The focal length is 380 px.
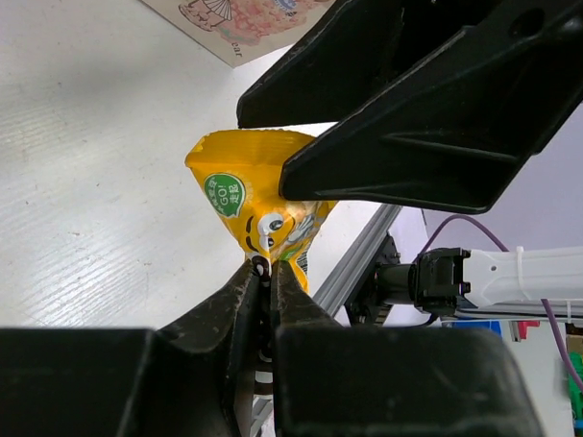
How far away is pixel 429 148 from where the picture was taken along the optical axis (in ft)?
0.404

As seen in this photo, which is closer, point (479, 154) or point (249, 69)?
point (479, 154)

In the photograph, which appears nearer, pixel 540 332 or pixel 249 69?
pixel 249 69

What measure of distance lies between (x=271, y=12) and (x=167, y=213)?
0.184m

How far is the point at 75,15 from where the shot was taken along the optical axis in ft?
0.840

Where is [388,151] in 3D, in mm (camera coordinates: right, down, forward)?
(31, -21, 122)

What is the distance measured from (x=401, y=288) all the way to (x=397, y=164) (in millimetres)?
462

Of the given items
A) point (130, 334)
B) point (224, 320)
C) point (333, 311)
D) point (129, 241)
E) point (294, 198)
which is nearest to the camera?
point (130, 334)

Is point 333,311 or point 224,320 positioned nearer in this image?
point 224,320

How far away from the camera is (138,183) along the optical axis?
11.12 inches

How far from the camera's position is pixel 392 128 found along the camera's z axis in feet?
0.377

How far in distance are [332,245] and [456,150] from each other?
389 millimetres

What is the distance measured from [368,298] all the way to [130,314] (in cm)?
38.1

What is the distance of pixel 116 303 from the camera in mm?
258

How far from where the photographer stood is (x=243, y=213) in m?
0.126

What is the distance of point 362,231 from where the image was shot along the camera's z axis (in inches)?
23.02

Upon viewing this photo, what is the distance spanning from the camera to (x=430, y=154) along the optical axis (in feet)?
0.425

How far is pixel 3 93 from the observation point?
0.216 meters

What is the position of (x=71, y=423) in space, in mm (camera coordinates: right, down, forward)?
(-17, 16, 28)

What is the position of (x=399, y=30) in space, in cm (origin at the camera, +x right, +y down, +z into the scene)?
(4.2, -7.4, 15.0)

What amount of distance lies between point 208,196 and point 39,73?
0.610 ft

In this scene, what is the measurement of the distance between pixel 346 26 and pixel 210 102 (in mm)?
237

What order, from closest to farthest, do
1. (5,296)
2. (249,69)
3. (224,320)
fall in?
(224,320) → (5,296) → (249,69)
